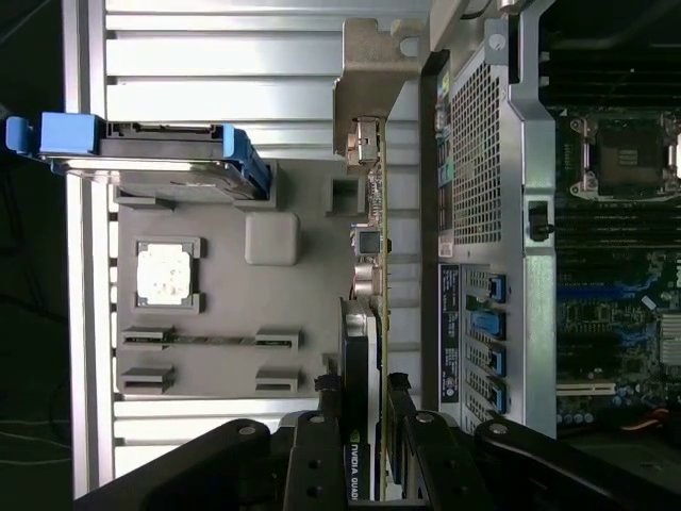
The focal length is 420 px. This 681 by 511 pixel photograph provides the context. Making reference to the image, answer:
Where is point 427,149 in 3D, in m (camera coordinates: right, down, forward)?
(0.075, -0.095, 0.356)

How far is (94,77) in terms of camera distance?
362mm

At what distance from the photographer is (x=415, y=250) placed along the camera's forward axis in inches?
14.68

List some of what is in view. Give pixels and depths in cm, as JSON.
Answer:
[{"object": "gpu", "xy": [374, 267], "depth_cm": 15.9}]

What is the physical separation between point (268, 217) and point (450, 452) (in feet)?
0.533

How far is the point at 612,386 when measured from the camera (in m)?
0.348

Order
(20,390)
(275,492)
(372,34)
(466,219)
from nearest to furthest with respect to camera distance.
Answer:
(275,492) → (372,34) → (466,219) → (20,390)

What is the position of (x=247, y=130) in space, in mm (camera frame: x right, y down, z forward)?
(-81, -115, 368)

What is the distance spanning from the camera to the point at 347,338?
141 millimetres

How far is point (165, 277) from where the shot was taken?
34.7 cm

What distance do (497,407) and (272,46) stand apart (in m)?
0.336

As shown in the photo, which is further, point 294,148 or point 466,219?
point 294,148

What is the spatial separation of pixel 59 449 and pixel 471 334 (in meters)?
1.342

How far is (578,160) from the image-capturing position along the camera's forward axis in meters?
0.356

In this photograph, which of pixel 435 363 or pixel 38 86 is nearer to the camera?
pixel 435 363

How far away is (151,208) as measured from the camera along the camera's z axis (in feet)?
1.153

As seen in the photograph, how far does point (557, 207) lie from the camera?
1.172 ft

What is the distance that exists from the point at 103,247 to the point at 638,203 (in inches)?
18.43
